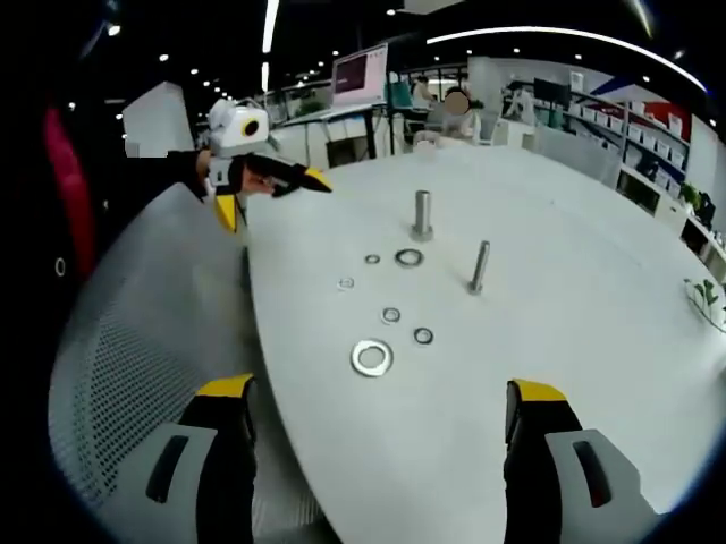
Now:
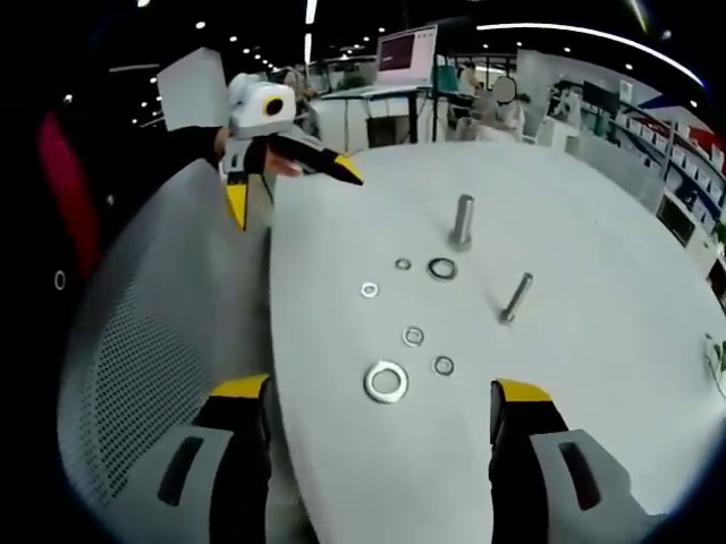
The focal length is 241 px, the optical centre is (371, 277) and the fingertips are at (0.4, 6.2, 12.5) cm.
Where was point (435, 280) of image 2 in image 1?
[404, 268]
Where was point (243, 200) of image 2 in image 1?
[232, 206]
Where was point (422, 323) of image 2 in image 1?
[397, 304]
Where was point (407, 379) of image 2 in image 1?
[391, 352]
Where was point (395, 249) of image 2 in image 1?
[364, 247]
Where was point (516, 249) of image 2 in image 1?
[476, 232]
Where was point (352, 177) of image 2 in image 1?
[321, 186]
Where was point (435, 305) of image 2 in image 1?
[406, 288]
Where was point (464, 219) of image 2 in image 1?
[423, 212]
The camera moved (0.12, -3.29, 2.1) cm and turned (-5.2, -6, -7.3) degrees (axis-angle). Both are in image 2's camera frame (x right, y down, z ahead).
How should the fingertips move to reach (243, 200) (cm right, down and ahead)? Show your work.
Match in image 1: (232, 206)
Lens distortion: too large to triangulate
Depth by eye ≈ 19.0 cm
Right of the camera ≈ -11.7 cm
Down from the camera ≈ -7.1 cm
Offset = (right, down, depth) - fingertips = (-11.7, -7.1, 19.0) - (0.4, 6.2, 12.5) = (-12.1, -13.3, 6.5) cm
Would closing now pinch that exact spot? no
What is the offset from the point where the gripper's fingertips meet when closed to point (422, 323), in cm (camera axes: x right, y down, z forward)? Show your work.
Match in image 1: (397, 304)
Lens distortion: small
Without the rotation = (397, 304) rotated by (5.2, 6, 7.3) degrees = (420, 287)
Disparity in y = 287 - 323 = -36 px
Pixels from centre = 287 - 277 = 10 px
Depth = (focal length · move down - pixels from centre · move ahead) / disparity = (241 · (-3.29) - 10 · 2.1) / (-36) = (-792.89 - 21) / (-36) = -813.89 / (-36) = 22.6 cm
Right of the camera ≈ 4.9 cm
Down from the camera ≈ 4.5 cm
Offset = (right, down, depth) - fingertips = (4.9, 4.5, 22.6) - (0.4, 6.2, 12.5) = (4.5, -1.7, 10.1) cm
Would closing now pinch that exact spot? no
